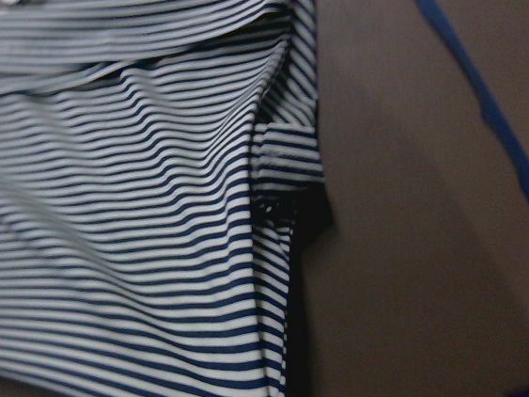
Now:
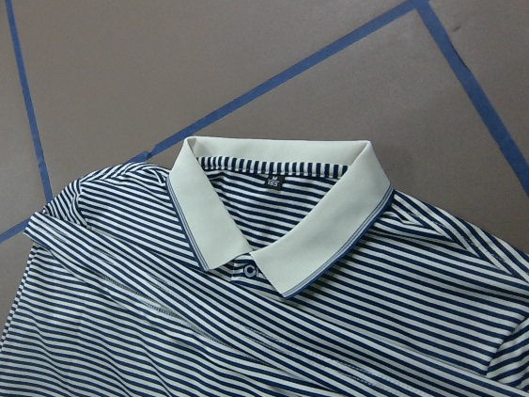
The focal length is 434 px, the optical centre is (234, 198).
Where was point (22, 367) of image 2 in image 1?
out of view
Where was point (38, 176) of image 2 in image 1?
out of view
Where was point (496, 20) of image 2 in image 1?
out of view
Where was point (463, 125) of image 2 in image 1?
out of view
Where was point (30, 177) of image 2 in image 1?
out of view
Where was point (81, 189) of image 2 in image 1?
out of view
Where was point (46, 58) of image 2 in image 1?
out of view
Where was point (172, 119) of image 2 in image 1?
out of view
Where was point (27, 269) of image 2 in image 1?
out of view
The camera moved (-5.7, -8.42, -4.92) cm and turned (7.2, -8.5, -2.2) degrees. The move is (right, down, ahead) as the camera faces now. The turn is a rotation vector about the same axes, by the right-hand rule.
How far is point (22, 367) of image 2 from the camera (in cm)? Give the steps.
Match in image 1: out of view, so can't triangulate
Estimated depth ≈ 41.5 cm
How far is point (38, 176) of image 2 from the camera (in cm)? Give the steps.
Match in image 1: out of view, so can't triangulate
Estimated depth ≈ 47.0 cm
